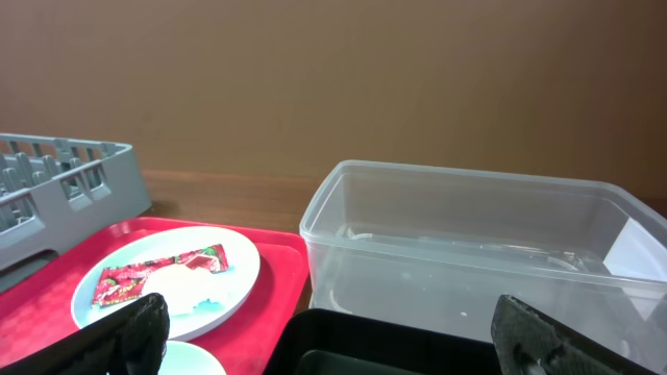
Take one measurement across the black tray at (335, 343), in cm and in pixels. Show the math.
Physical size ≈ 15.4 cm
Edge pixels: (278, 342), (480, 342)
Size in the image = 480 - 278 = 202 px
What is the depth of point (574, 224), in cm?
38.4
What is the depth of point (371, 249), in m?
0.271
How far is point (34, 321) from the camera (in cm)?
32.8
